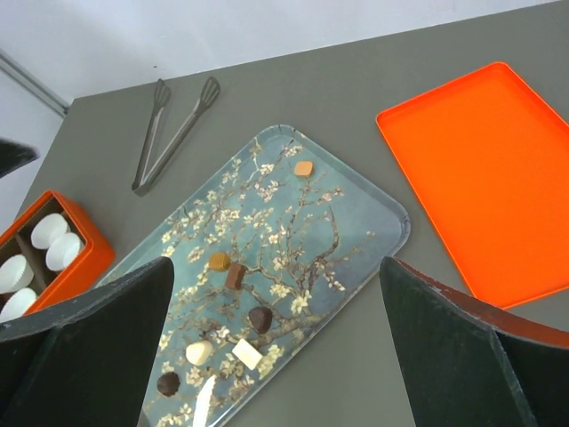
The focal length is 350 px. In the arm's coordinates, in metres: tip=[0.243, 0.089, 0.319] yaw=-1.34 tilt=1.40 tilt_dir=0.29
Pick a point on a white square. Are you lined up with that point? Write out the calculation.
White square: at (244, 350)
Spot straight below the gripper: (366, 358)
Error right in the image ~ -0.147 m
Error up in the image ~ 0.012 m
Image right, in the arm's axes = (cos(yaw), sin(yaw)) = (cos(-1.34), sin(-1.34)) = (0.229, -0.973)
Image up, in the arm's axes = (-sin(yaw), cos(yaw)) = (0.973, 0.229)
Move = error right * image right + error up * image up = -0.147 * (0.229, -0.973) + 0.012 * (0.973, 0.229) = (-0.022, 0.146) m
New position = tip + move = (0.243, 0.089) + (-0.022, 0.146) = (0.221, 0.235) m
Length of the move = sqrt((-0.022)**2 + 0.146**2) = 0.148 m
Lined up (within 0.02 m)? 0.148 >= 0.02, so no
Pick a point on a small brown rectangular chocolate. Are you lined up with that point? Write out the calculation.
Small brown rectangular chocolate: at (236, 273)
Spot straight below the gripper: (366, 358)
Error right in the image ~ -0.164 m
Error up in the image ~ 0.116 m
Image right, in the arm's axes = (cos(yaw), sin(yaw)) = (cos(-1.34), sin(-1.34)) = (0.229, -0.973)
Image up, in the arm's axes = (-sin(yaw), cos(yaw)) = (0.973, 0.229)
Move = error right * image right + error up * image up = -0.164 * (0.229, -0.973) + 0.116 * (0.973, 0.229) = (0.075, 0.186) m
New position = tip + move = (0.243, 0.089) + (0.075, 0.186) = (0.318, 0.275) m
Length of the move = sqrt(0.075**2 + 0.186**2) = 0.201 m
Lined up (within 0.02 m)? 0.201 >= 0.02, so no
